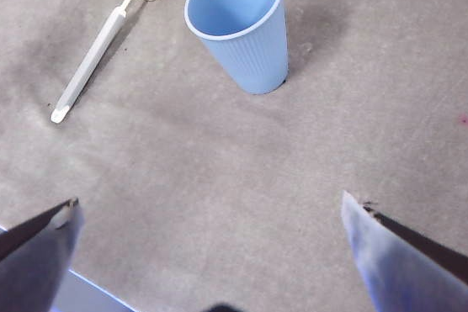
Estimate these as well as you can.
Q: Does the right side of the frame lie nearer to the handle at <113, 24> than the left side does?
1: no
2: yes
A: 1
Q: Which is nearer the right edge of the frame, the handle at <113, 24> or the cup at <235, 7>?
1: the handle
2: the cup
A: 2
